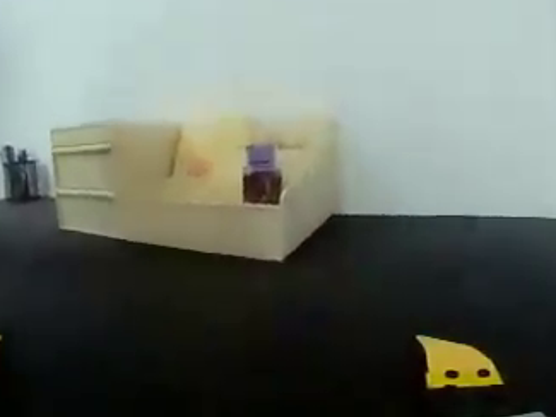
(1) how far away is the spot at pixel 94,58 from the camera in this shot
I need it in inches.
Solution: approx. 25.5 in
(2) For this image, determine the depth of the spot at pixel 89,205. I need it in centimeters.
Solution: approx. 43.1 cm
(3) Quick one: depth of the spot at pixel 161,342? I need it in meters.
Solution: approx. 0.198 m
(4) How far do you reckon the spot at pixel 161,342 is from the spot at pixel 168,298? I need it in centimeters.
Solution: approx. 6.7 cm
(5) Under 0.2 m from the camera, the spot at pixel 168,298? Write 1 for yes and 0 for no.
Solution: 0
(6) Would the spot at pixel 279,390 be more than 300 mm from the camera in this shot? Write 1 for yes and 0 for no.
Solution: 0
